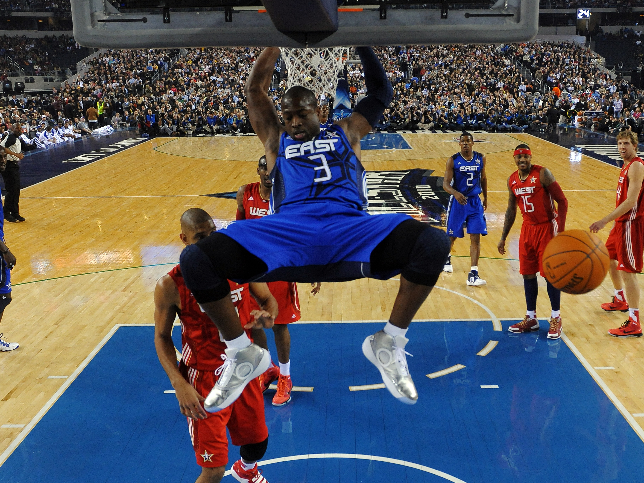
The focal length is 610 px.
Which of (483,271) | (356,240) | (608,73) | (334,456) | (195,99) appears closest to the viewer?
(356,240)

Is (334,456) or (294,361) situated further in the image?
(294,361)

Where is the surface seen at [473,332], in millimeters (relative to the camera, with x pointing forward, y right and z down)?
(6356, 1569, 942)

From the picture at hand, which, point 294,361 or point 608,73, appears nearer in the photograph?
point 294,361

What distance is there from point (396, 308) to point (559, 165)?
1467 cm

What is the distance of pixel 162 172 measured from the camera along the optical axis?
624 inches

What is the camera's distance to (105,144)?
855 inches

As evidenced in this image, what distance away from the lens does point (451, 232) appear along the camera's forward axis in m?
8.23

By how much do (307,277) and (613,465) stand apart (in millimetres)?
2966

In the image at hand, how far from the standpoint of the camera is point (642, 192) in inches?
245

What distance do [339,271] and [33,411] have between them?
12.0 feet

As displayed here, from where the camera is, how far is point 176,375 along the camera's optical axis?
3.18 m

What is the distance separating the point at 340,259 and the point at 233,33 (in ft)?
4.29

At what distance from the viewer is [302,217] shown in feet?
8.16

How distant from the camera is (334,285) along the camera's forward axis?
8.01m

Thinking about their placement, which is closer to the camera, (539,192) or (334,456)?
(334,456)

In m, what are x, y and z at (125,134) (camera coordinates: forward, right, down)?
(24.67, -8.04, -4.37)

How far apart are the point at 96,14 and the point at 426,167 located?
1328 centimetres

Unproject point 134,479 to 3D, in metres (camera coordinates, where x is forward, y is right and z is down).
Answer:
(4.02, -1.25, 1.58)

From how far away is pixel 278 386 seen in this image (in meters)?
5.08

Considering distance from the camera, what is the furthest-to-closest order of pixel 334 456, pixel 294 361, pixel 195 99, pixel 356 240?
pixel 195 99
pixel 294 361
pixel 334 456
pixel 356 240

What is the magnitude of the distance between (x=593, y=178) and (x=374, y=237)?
1341cm

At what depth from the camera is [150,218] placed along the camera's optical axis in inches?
438
